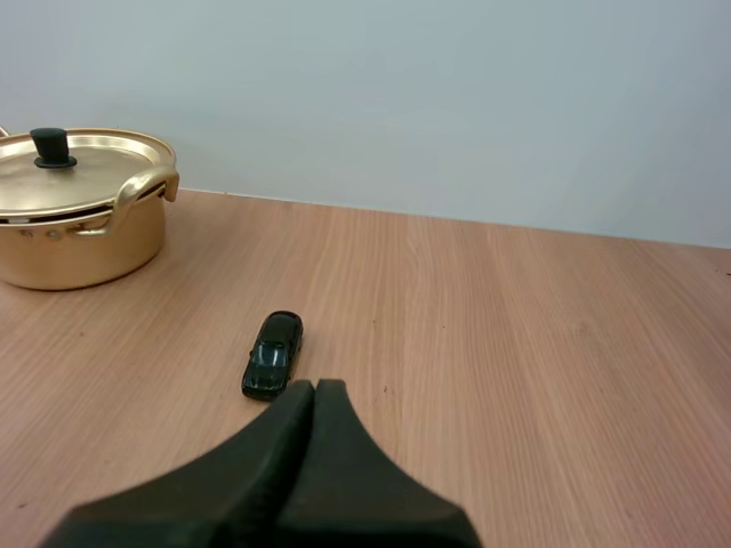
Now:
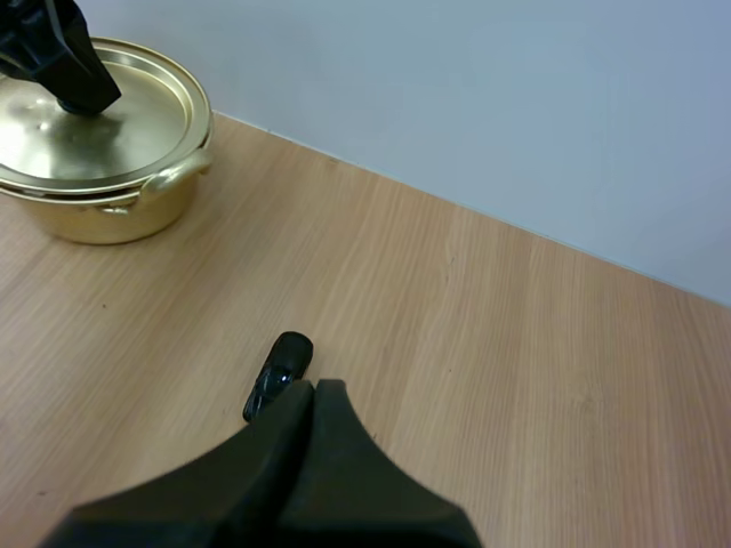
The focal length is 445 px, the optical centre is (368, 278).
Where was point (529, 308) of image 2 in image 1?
[500, 271]
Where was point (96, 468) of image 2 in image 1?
[85, 469]
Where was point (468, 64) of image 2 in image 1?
[382, 81]
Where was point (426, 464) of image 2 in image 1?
[446, 402]
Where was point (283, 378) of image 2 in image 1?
[276, 347]
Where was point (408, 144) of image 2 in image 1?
[351, 169]
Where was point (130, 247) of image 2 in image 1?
[105, 287]
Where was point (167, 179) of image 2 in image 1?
[137, 185]
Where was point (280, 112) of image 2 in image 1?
[233, 172]
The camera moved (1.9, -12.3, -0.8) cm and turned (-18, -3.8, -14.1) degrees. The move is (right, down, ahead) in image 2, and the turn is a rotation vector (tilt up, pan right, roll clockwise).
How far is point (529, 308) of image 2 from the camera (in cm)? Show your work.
Same point in image 1: (500, 271)
Lens distortion: small
Corrected for the turn = (500, 271) rotated by (18, 3.8, 14.1) degrees = (555, 165)
Disparity in y = 165 - 308 = -143 px
Pixels from centre = 165 - 278 = -113 px
Depth = (focal length * move down - pixels from centre * move ahead) / disparity = (445 * (-12.3) - (-113) * (-0.8)) / (-143) = (-5473.5 - 90.4) / (-143) = -5563.9 / (-143) = 38.9 cm
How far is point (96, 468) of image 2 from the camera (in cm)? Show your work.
Same point in image 1: (85, 469)
Lens distortion: small
Corrected for the turn = (85, 469) rotated by (18, 3.8, 14.1) degrees = (121, 253)
Disparity in y = 253 - 468 = -215 px
Pixels from centre = 253 - 278 = -25 px
Depth = (focal length * move down - pixels from centre * move ahead) / disparity = (445 * (-12.3) - (-25) * (-0.8)) / (-215) = (-5473.5 - 20) / (-215) = -5493.5 / (-215) = 25.6 cm
